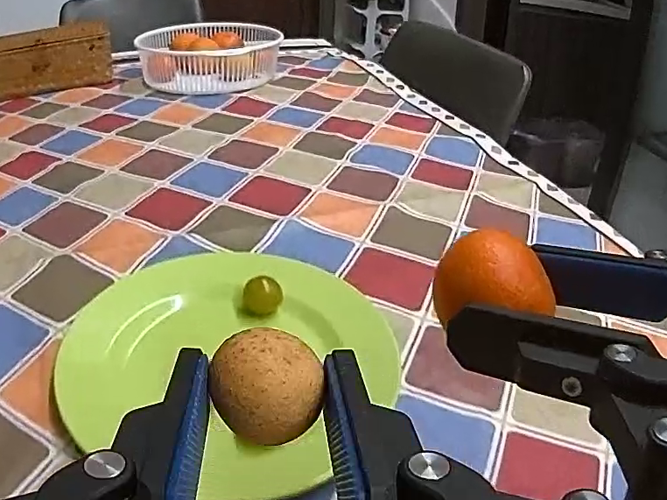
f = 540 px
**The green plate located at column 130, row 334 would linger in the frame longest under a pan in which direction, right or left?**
Left

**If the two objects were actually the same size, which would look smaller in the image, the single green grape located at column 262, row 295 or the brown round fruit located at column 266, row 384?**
The single green grape

